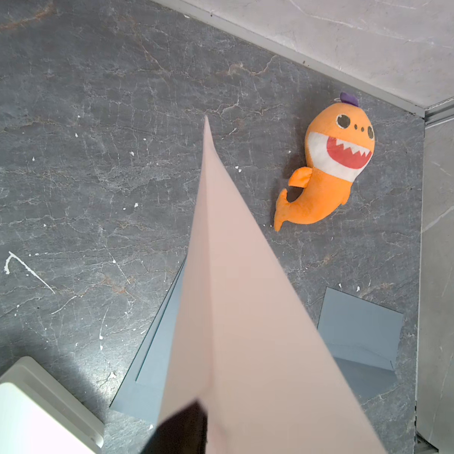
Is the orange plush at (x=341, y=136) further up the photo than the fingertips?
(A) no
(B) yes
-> (B)
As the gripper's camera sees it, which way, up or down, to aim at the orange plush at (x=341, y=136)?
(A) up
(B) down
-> (A)
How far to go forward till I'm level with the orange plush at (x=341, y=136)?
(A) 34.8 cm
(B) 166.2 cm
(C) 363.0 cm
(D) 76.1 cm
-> (A)
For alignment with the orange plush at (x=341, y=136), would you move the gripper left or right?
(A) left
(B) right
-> (B)
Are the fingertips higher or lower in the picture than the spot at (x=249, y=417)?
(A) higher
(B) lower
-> (A)
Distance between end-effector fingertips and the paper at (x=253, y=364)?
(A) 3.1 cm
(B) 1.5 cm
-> (B)
